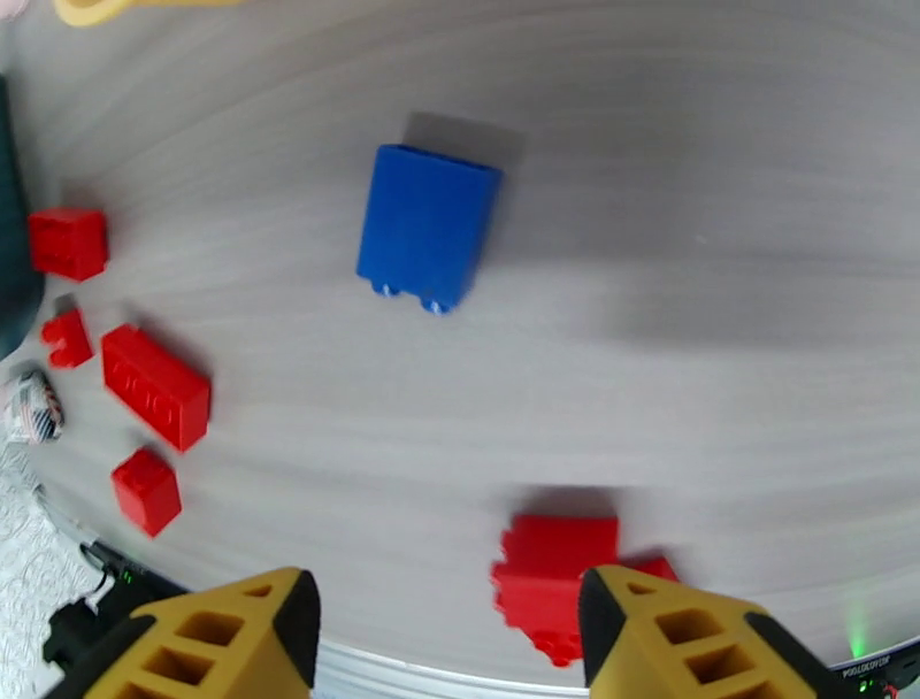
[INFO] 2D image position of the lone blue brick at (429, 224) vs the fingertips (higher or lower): higher
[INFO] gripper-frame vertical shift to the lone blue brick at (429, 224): up 2.3 inches
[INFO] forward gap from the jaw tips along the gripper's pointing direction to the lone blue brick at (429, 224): 2.6 inches
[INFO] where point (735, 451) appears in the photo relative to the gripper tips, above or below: above
